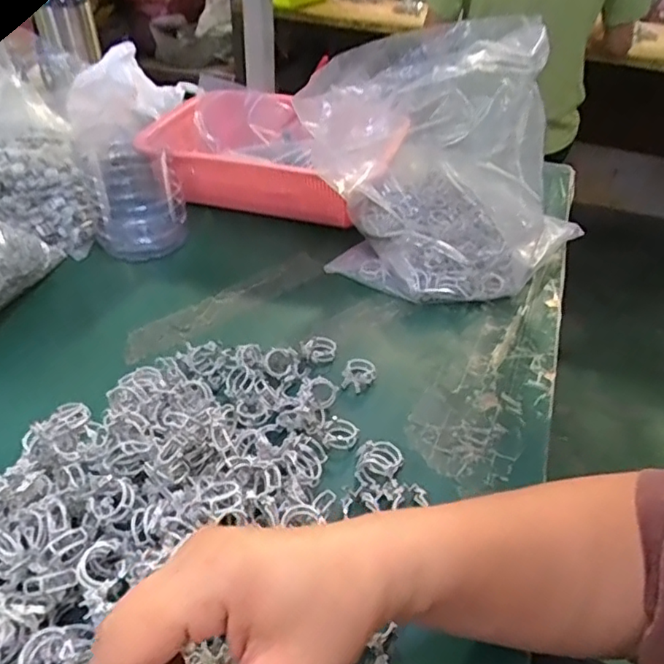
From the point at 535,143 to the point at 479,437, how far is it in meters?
0.30

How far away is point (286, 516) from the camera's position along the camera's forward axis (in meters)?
0.34

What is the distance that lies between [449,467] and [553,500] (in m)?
0.12

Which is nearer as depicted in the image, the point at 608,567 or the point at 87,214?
the point at 608,567

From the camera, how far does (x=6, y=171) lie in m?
0.58

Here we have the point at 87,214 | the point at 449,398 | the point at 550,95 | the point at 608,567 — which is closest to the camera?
the point at 608,567

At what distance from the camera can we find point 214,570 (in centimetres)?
19.6

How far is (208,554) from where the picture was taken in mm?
199

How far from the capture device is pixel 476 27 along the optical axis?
0.55m

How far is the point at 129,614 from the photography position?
0.19m

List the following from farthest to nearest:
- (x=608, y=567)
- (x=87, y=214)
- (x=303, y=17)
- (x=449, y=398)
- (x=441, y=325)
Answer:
1. (x=303, y=17)
2. (x=87, y=214)
3. (x=441, y=325)
4. (x=449, y=398)
5. (x=608, y=567)

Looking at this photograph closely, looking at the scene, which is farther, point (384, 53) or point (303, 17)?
point (303, 17)

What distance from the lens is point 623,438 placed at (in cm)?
146.4

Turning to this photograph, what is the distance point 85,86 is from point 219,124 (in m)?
0.17

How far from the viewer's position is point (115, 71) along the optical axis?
2.334 ft

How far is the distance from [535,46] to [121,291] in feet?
1.48

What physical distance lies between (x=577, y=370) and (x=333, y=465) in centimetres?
130.8

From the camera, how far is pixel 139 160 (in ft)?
2.14

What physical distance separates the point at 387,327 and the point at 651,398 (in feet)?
4.11

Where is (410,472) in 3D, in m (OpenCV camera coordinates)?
(0.056, 0.100, 0.415)

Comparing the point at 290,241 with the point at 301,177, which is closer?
the point at 301,177

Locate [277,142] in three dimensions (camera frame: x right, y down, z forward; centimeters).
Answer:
(-7.0, -24.3, 74.7)

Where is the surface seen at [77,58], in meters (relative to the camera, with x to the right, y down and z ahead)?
(-0.337, -0.362, 0.771)
